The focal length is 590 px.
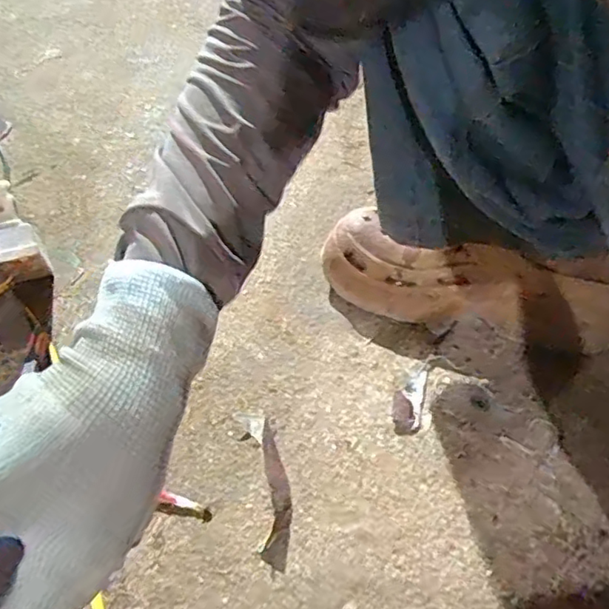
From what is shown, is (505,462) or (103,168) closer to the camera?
(505,462)

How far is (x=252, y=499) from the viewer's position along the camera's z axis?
1.427 feet

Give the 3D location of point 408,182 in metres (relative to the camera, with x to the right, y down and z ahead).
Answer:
(0.079, -0.097, 0.466)

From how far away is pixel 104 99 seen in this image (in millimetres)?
944

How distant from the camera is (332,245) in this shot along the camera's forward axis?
573mm

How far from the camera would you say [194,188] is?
25.5cm

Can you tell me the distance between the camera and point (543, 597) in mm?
404

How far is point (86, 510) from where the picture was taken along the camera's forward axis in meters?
0.195

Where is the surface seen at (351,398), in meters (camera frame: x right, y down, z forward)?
(0.036, 0.074, 0.506)

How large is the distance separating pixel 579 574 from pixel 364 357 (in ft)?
0.684

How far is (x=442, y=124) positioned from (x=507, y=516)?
0.267m

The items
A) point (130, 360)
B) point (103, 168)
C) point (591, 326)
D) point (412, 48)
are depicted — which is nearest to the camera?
point (130, 360)

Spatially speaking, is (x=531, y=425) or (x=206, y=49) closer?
(x=206, y=49)

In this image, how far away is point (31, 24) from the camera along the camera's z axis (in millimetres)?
1192

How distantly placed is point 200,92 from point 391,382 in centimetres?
31.9

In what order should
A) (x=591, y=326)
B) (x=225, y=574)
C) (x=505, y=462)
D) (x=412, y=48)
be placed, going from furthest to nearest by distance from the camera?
(x=591, y=326) > (x=505, y=462) > (x=225, y=574) > (x=412, y=48)

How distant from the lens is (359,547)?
418 millimetres

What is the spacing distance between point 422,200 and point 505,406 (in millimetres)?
176

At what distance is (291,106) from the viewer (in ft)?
0.956

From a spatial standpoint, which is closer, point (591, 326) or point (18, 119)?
point (591, 326)

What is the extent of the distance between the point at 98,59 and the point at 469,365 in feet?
3.018

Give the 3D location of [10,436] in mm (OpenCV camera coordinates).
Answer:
(-97, 43, 190)

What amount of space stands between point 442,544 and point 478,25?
322 millimetres
